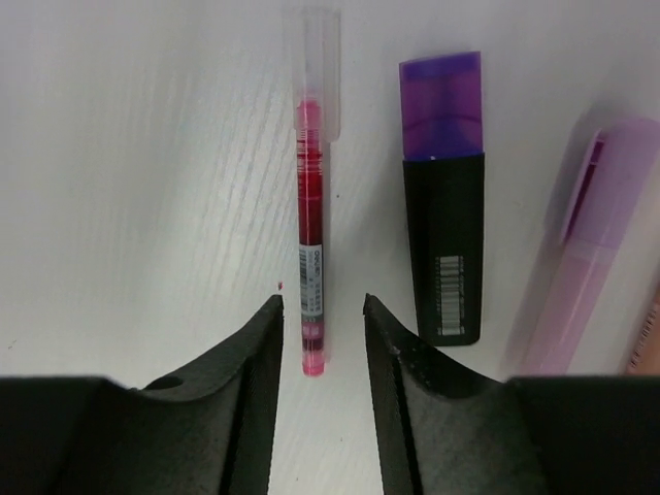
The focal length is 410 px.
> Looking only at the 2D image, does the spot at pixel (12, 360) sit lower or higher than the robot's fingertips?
The spot at pixel (12, 360) is lower in the 2D image.
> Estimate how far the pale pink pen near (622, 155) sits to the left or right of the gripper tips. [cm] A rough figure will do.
It's 10 cm to the right.
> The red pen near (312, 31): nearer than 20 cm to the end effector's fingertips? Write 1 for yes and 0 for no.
1
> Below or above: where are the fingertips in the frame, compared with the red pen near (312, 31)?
The fingertips appear below the red pen near (312, 31) in the frame.
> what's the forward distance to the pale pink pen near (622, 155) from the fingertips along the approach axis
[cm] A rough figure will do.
2 cm forward.
